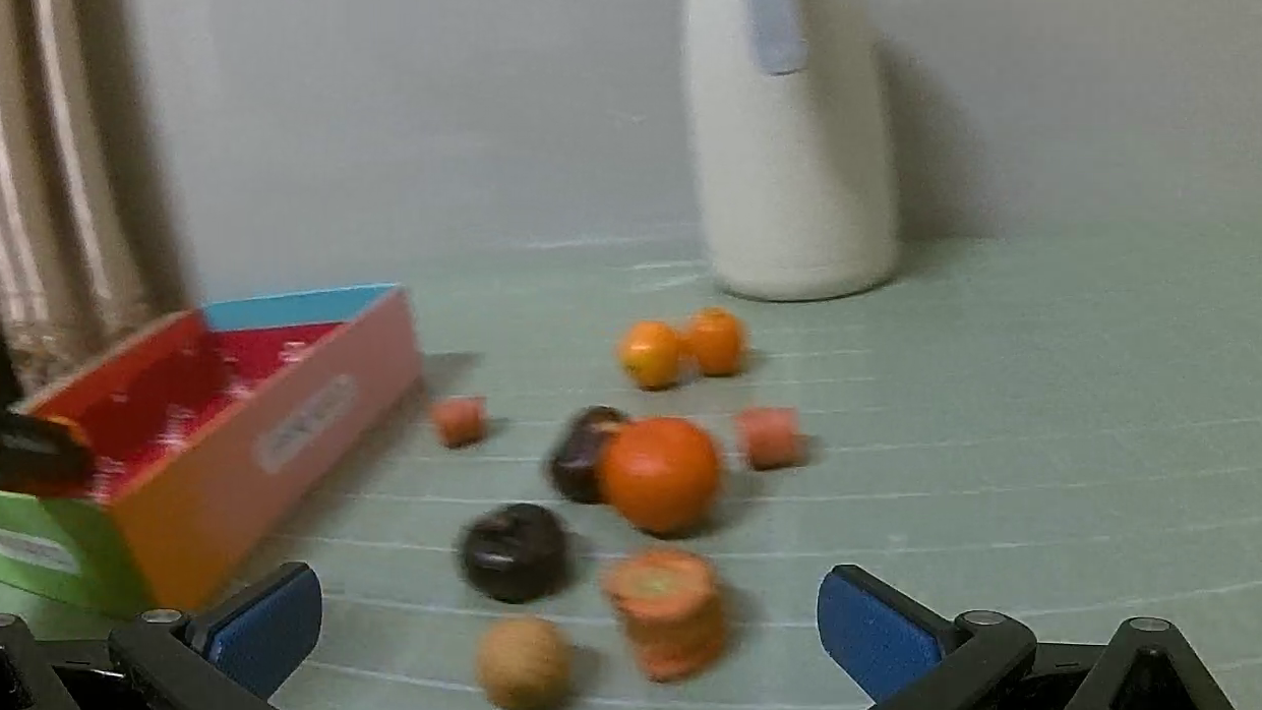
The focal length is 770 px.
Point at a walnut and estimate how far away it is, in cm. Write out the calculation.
Location: (524, 662)
Endpoints: (475, 667), (576, 667)
Size in the image = 576 − 475 = 101 px
Actual size ≈ 2.6 cm
Distance = focal length × actual size / size in the image = 770 × 2.6 / 101 = 19.8 cm
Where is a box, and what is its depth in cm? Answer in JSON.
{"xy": [328, 388], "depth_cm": 34.8}
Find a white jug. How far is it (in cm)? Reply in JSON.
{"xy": [789, 90], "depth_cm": 39.1}
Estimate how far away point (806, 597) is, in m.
0.22
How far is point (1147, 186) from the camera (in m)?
0.46
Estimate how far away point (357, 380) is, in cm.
37.1
